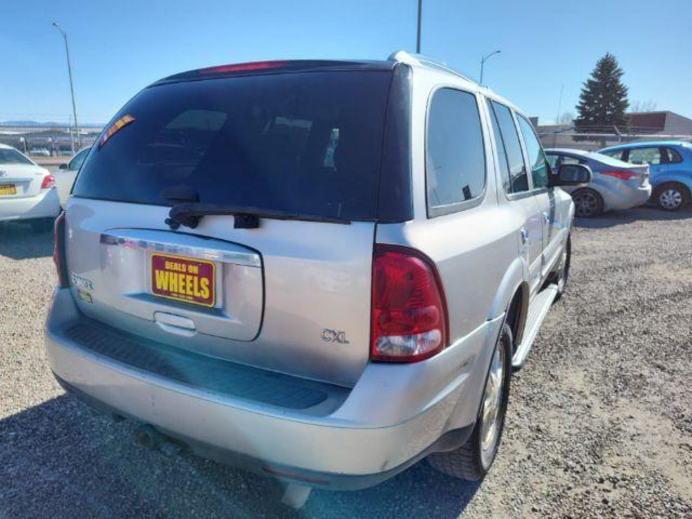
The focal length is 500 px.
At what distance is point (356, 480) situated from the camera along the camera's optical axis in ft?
5.46

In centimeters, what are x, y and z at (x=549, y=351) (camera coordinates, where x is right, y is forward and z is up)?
(165, 408, -74)

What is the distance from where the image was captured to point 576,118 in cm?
5344

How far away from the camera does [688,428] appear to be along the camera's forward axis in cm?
301

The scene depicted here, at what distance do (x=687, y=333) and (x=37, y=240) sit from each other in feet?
27.7

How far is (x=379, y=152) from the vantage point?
1761 millimetres

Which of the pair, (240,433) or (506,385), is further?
(506,385)

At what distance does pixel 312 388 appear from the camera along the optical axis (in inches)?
69.3

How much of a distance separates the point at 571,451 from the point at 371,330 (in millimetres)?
1759

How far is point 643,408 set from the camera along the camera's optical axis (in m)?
3.22

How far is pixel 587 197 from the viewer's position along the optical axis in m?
11.4

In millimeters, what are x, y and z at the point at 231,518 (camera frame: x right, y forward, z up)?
(-497, 2184, -1122)

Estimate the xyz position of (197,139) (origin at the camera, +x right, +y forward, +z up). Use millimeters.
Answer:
(-648, 2201, 526)

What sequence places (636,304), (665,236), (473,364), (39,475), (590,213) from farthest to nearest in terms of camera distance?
(590,213)
(665,236)
(636,304)
(39,475)
(473,364)

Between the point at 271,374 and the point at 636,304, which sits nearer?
the point at 271,374

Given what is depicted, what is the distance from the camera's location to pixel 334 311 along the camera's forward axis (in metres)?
1.70

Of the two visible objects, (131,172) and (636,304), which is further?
(636,304)

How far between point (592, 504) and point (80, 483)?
2395 millimetres

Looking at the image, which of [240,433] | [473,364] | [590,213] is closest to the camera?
[240,433]

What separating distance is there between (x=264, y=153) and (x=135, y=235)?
2.05 feet

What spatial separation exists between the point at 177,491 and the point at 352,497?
0.82m

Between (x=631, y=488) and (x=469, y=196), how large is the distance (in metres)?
1.65

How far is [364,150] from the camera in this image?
1.78m
